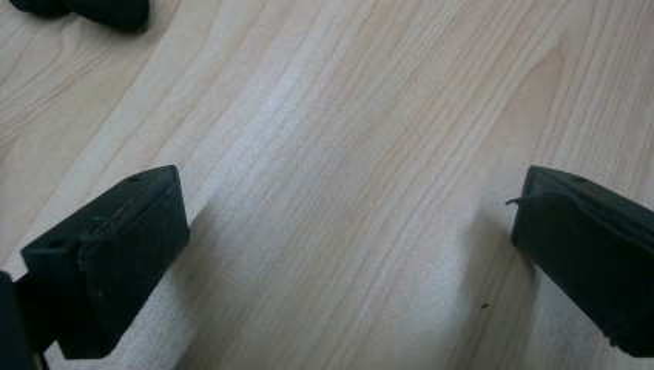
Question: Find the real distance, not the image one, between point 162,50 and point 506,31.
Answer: 130 mm

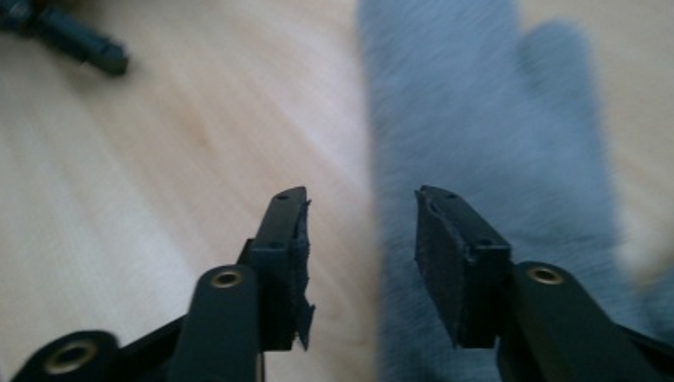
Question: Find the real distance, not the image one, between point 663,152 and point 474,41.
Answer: 97 mm

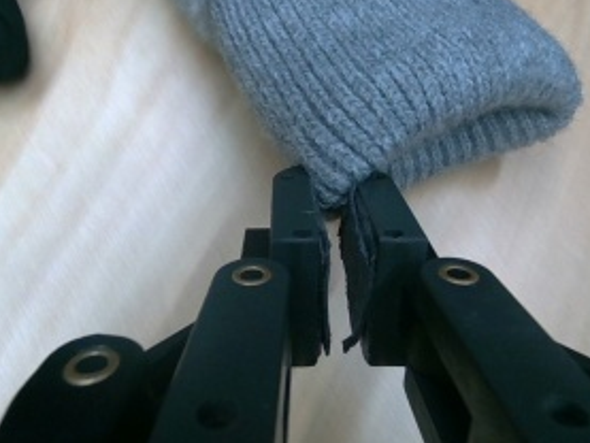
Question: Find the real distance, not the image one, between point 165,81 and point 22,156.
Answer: 45 mm

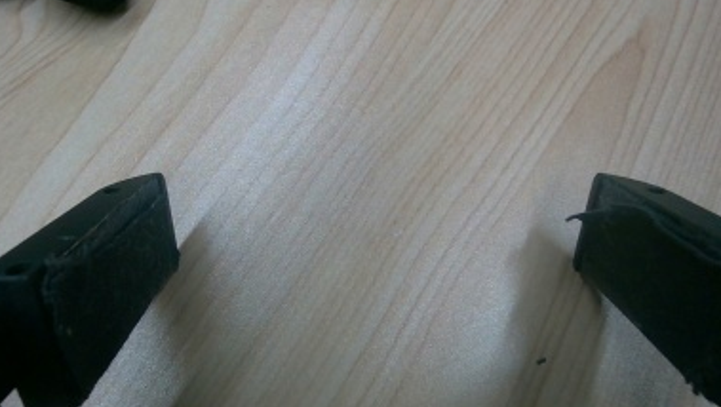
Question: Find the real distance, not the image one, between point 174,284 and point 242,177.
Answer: 30 mm

